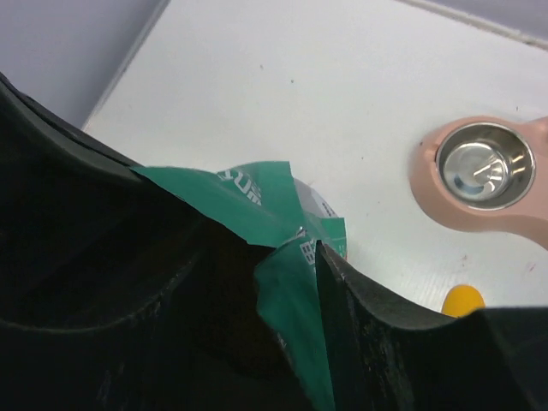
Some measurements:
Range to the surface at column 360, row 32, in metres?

Roughly 0.550 metres.

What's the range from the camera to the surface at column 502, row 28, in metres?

Roughly 0.522 metres.

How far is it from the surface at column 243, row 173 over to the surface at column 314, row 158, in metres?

Roughly 0.349 metres.

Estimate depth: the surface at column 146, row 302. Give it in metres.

Roughly 0.084 metres.

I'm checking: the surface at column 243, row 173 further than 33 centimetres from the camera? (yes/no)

No.

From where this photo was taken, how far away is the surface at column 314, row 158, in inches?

Roughly 20.3 inches.

